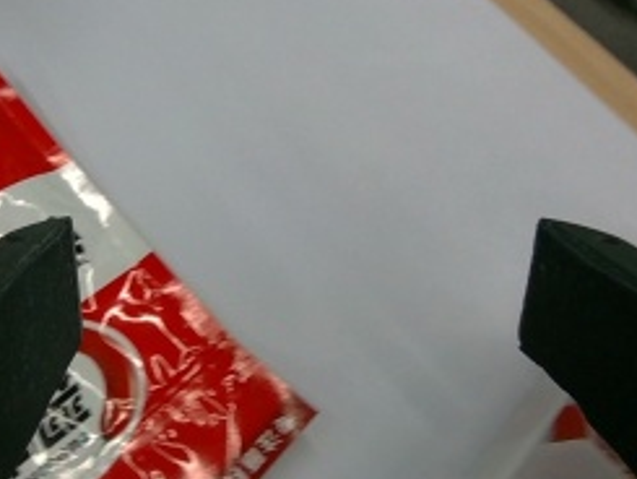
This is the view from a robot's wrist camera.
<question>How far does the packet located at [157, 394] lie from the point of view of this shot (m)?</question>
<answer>Its depth is about 0.222 m.</answer>
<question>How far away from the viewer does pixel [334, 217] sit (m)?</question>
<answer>Around 0.294 m.</answer>
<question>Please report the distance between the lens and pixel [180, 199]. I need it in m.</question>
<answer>I'd estimate 0.268 m.</answer>
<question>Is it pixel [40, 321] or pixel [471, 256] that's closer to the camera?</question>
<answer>Pixel [40, 321] is closer to the camera.</answer>
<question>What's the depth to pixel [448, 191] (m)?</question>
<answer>It's roughly 0.327 m from the lens.</answer>
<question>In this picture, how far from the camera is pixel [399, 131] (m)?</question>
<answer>Its depth is about 0.335 m.</answer>
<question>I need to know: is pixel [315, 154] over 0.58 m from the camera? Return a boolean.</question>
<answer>False</answer>
